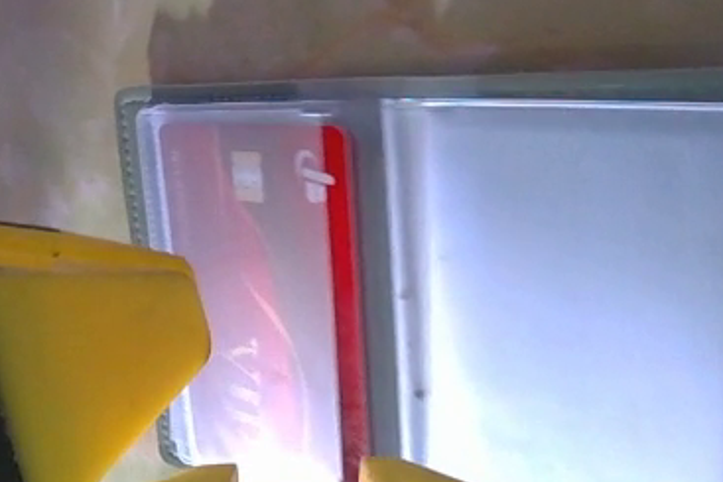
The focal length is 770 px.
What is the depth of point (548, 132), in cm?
12.0
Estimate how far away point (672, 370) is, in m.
0.11
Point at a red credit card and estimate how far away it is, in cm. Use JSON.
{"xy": [261, 191], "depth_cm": 16.2}
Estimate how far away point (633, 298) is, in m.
0.12
